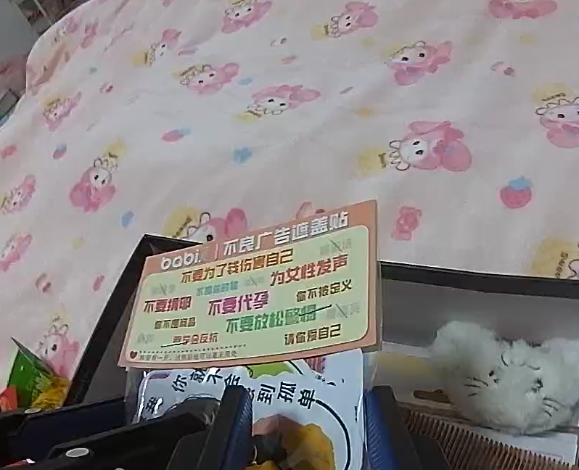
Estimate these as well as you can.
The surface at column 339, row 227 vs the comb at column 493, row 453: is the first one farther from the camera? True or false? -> False.
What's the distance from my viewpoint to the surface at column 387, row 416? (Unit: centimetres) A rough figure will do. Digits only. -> 10
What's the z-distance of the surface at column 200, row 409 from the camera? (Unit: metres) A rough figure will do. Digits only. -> 0.14
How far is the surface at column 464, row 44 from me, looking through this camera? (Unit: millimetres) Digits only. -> 456
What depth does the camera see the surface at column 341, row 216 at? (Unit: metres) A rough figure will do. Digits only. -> 0.15
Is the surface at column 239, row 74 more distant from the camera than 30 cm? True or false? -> True.
